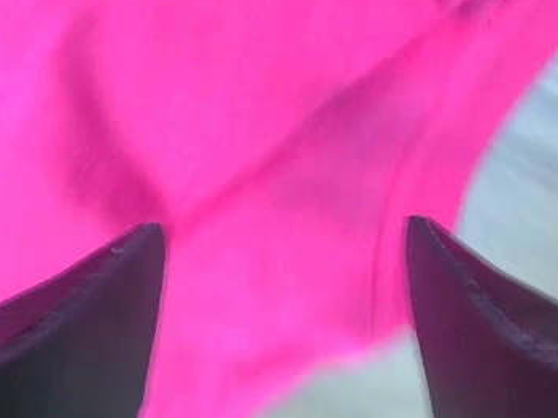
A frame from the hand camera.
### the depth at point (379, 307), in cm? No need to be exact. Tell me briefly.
The distance between the lens and point (379, 307) is 25 centimetres.

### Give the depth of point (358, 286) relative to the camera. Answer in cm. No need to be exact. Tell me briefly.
From the lens, point (358, 286) is about 24 centimetres away.

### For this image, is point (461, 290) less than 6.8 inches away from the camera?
yes

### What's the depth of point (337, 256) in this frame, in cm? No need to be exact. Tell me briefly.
From where the picture was taken, point (337, 256) is about 24 centimetres away.

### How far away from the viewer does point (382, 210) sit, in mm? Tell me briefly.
The distance from the camera to point (382, 210) is 226 millimetres.

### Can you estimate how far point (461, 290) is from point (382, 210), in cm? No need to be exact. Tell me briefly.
Point (382, 210) and point (461, 290) sit about 13 centimetres from each other.

